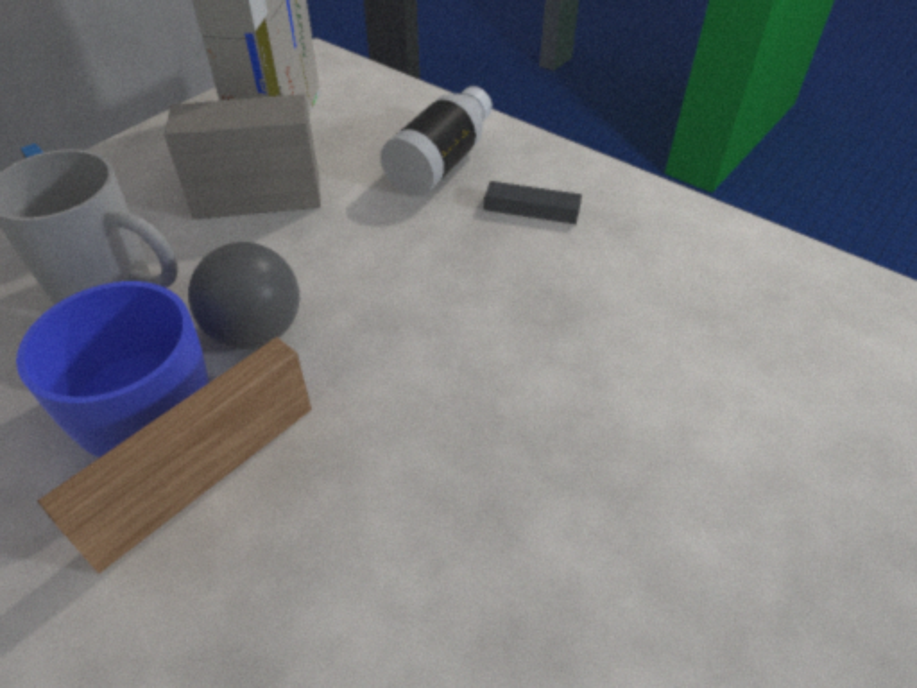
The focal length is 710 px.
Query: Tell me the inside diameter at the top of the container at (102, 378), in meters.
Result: Approx. 0.081 metres.
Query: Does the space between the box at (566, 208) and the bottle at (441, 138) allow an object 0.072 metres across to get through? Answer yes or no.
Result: No.
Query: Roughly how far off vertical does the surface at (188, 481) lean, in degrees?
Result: Approx. 0 degrees.
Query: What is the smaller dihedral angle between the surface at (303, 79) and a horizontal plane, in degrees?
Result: Approx. 90 degrees.
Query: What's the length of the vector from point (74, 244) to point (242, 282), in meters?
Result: Approx. 0.110 metres.
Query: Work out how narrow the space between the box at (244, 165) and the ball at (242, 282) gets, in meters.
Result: Approx. 0.095 metres.
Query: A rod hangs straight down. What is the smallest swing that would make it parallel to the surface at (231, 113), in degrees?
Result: Approx. 90 degrees.
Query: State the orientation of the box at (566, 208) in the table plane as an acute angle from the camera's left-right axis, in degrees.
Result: Approx. 14 degrees.
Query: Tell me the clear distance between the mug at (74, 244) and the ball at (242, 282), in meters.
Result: Approx. 0.015 metres.
